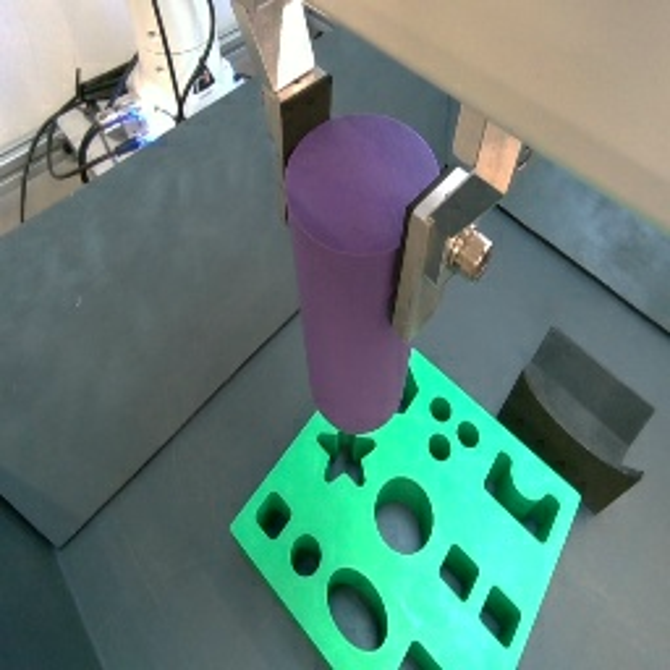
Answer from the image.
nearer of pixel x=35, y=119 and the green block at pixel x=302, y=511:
green block at pixel x=302, y=511
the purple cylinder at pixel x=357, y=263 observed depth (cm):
11.6
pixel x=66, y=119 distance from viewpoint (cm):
68.3
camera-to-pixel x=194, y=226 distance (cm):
42.6
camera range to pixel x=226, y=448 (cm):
44.2
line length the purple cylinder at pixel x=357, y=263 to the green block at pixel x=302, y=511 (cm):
28.0
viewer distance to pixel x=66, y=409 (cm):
36.6
